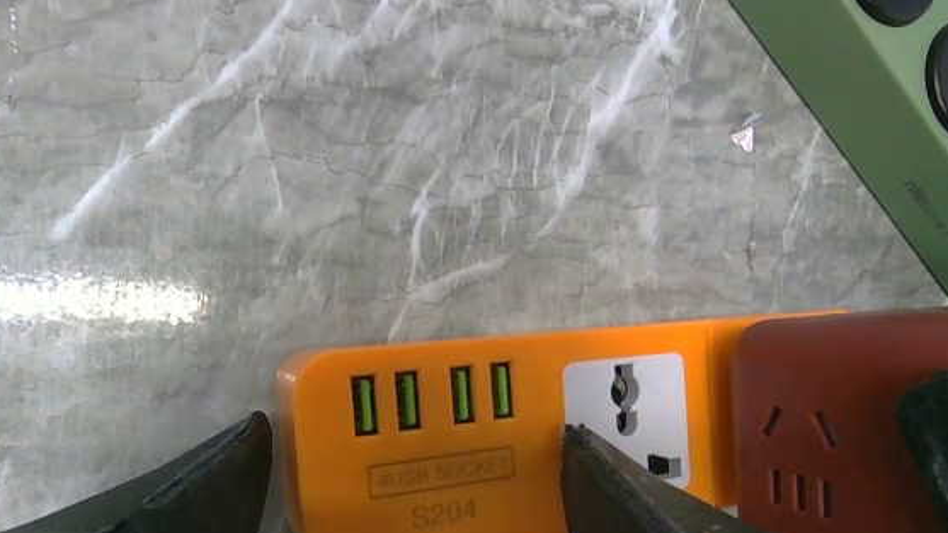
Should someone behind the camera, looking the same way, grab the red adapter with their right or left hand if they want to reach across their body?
left
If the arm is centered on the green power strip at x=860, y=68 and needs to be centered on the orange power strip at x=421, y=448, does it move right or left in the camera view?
left
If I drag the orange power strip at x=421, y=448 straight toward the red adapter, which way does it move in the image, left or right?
right
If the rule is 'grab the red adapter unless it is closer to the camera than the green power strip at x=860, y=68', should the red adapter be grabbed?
no
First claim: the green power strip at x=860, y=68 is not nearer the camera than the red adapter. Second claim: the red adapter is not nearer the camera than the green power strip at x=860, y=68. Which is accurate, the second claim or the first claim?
the first claim
